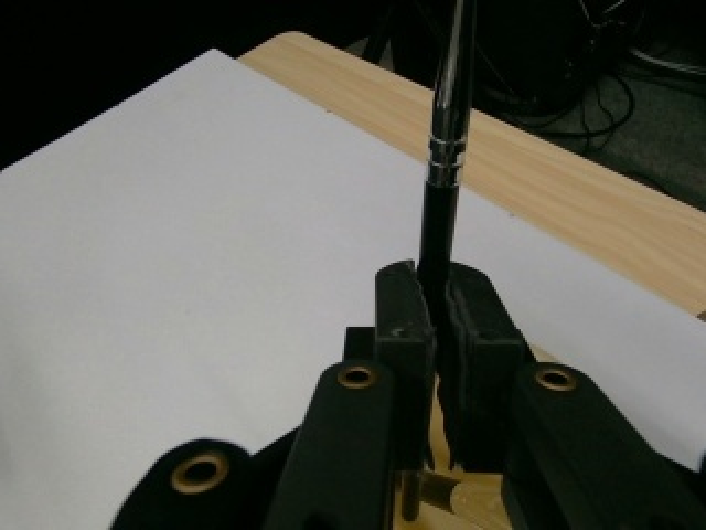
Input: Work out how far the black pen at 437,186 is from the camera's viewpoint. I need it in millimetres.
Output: 88 mm
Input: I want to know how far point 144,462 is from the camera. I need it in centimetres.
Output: 27.2 cm
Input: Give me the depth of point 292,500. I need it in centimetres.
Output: 5.0 cm
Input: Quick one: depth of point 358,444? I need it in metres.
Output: 0.057 m
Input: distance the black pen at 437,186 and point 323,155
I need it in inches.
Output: 12.7 in
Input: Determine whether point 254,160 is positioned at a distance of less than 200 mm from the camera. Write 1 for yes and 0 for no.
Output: 0
